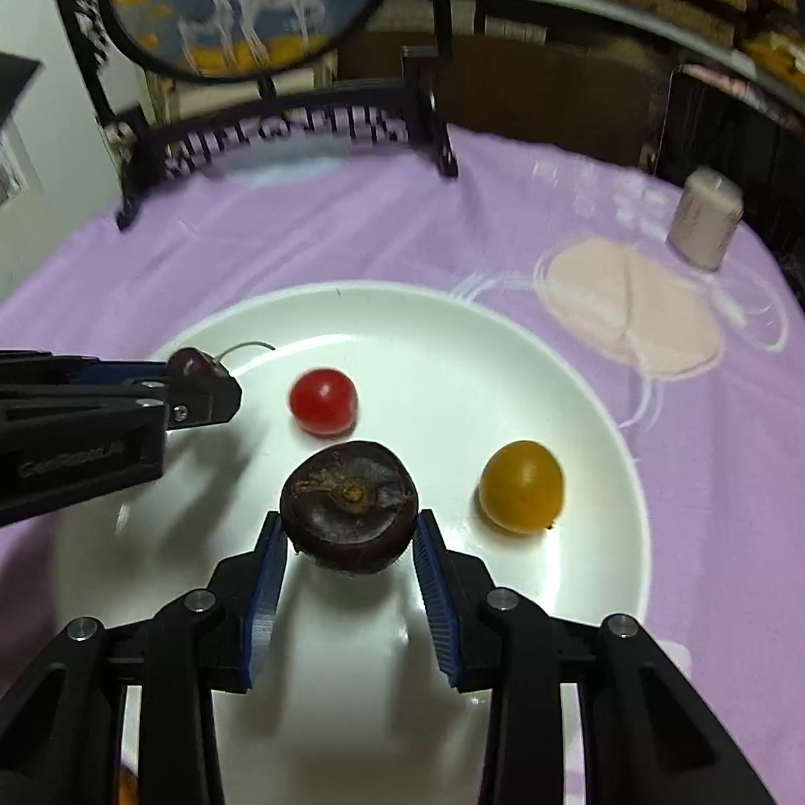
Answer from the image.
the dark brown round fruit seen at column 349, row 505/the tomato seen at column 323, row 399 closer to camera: dark brown round fruit
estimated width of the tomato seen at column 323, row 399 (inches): 1.2
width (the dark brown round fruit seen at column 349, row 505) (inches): 1.5
